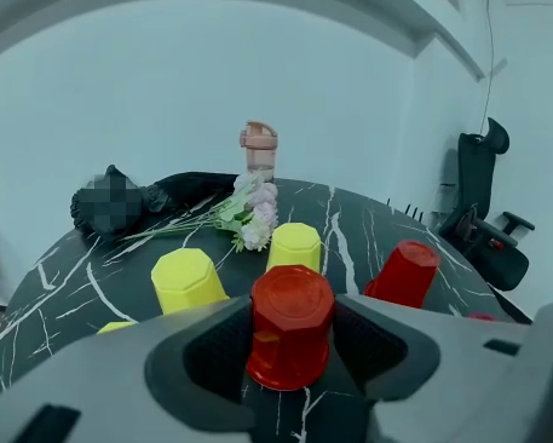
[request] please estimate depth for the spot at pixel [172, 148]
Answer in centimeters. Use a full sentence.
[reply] In camera coordinates, the spot at pixel [172, 148] has a depth of 50.7 cm.
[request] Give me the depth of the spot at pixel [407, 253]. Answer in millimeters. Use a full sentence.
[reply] In this image, the depth of the spot at pixel [407, 253] is roughly 152 mm.
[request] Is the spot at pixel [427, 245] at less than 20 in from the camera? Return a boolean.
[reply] True
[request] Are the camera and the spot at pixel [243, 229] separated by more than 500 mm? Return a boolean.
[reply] False
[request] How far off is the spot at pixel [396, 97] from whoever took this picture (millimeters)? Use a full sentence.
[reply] The spot at pixel [396, 97] sits 626 mm from the camera.
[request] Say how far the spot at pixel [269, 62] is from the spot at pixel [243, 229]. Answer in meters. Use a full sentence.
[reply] A straight line from the spot at pixel [269, 62] to the spot at pixel [243, 229] would be 0.557 m long.
